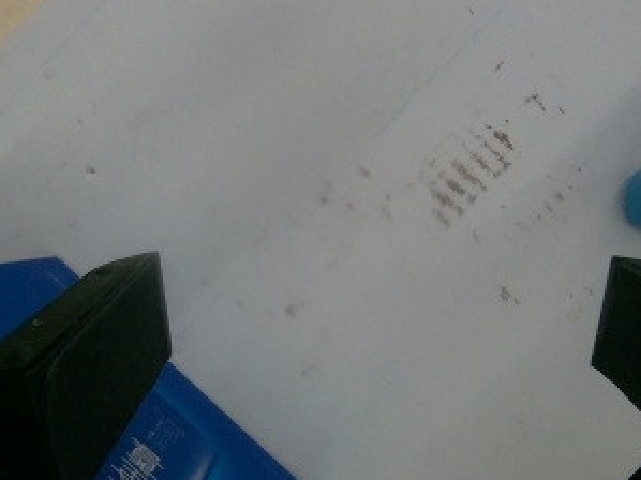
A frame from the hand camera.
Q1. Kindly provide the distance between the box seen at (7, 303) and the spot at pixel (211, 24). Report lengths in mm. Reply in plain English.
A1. Taking depth into account, the box seen at (7, 303) and the spot at pixel (211, 24) are 197 millimetres apart.

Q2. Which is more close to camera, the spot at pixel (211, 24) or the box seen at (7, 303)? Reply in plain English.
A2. Between the spot at pixel (211, 24) and the box seen at (7, 303), the one more in the foreground is the box seen at (7, 303).

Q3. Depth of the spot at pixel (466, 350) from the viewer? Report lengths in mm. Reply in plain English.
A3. The estimated depth of the spot at pixel (466, 350) from the camera is 312 millimetres.

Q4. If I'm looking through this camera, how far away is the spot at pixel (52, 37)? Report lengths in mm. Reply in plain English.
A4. The estimated depth of the spot at pixel (52, 37) from the camera is 292 millimetres.

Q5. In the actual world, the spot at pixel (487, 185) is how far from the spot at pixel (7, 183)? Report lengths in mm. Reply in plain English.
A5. In the real scene, the spot at pixel (487, 185) and the spot at pixel (7, 183) are separated by 309 millimetres, point to point.

